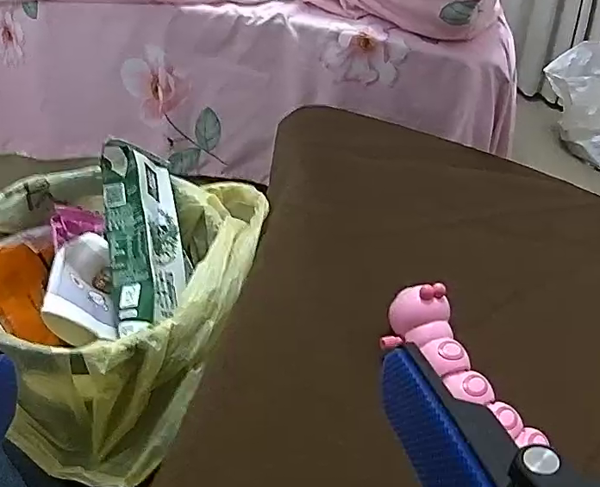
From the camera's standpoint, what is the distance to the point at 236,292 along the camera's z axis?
0.341 m

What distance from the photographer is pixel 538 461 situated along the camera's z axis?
0.077 m

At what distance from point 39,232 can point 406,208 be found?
11.74 inches

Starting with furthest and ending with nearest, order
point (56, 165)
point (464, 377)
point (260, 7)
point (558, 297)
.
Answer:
point (56, 165) > point (260, 7) > point (558, 297) > point (464, 377)

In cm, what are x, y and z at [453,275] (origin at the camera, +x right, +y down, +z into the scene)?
(11.4, 2.4, 38.0)

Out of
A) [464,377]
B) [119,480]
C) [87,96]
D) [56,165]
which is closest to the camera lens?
[464,377]

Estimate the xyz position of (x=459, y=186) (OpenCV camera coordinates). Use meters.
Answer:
(0.152, -0.052, 0.485)

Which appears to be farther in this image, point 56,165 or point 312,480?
point 56,165

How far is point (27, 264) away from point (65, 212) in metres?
0.064

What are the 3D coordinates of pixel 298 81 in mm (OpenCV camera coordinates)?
(2, -207, 660)

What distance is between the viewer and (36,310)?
34.7cm

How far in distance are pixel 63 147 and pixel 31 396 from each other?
65.1cm

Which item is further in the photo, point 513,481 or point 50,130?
point 50,130

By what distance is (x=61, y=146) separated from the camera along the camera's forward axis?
0.841 metres

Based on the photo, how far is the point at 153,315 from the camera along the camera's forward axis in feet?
1.102

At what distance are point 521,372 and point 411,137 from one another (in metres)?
0.302

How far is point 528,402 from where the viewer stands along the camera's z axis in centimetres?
29.9

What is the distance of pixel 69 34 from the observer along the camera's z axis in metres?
0.712

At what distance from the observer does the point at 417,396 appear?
0.336ft

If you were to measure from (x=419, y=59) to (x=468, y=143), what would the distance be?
4.79 inches

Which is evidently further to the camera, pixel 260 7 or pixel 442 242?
pixel 260 7

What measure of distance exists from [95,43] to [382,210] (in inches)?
21.23

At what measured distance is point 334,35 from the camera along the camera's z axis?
616 millimetres
